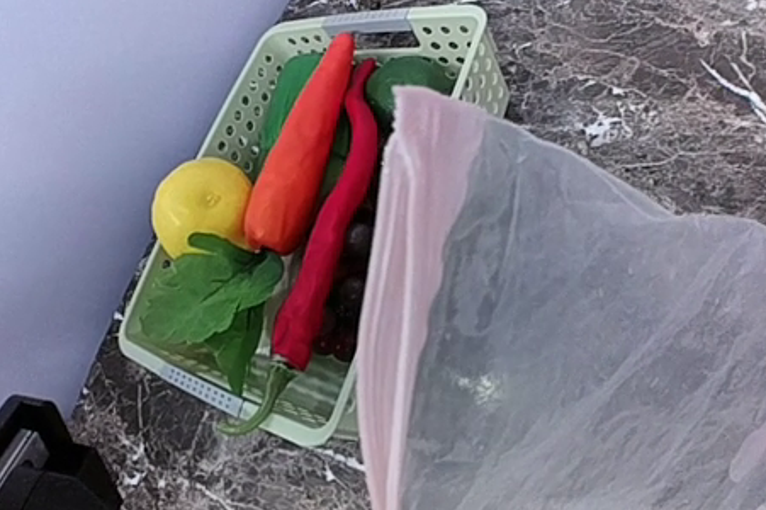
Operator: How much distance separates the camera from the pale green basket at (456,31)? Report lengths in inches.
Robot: Approx. 14.9 in
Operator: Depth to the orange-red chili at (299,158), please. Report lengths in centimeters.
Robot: Approx. 36.6 cm
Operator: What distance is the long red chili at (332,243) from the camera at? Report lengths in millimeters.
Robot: Approx. 338 mm
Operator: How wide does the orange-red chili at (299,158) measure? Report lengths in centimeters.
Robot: Approx. 3.6 cm
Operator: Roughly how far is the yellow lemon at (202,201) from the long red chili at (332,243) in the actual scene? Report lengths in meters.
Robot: Approx. 0.096 m
